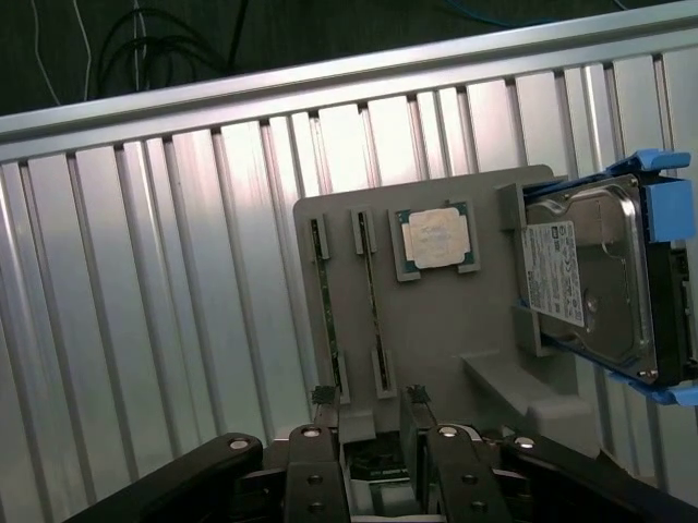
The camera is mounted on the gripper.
[request] Depth-wise, how much farther is the square silver processor at pixel 434,238 than the hard drive at pixel 588,277, in cm?
[reply] 9.0
[request] Depth-wise, how much farther is point 117,283 than point 398,466, in cm?
[reply] 7.5
[request] how far the hard drive at pixel 588,277 from point 626,151
Report lengths in cm.
[reply] 17.4
[request] Say which is nearer to the lens: point 495,502 or the slatted metal table at pixel 165,305.
[reply] point 495,502
[request] distance camera the grey tray at pixel 436,360
Report lengths in cm.
[reply] 34.2
